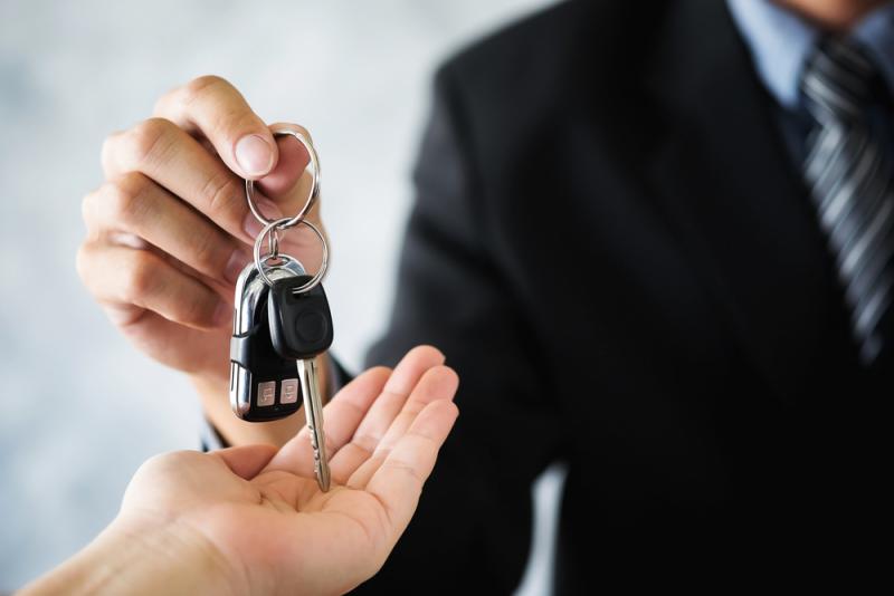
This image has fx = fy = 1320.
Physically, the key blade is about 0.05 m in length.
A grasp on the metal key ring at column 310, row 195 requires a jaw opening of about 0.03 m.
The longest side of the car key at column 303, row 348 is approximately 0.07 m.
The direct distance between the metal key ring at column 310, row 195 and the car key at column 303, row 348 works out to 0.06 m.
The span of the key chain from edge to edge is 0.03 m.
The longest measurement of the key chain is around 0.12 m.
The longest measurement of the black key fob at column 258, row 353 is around 0.05 m.
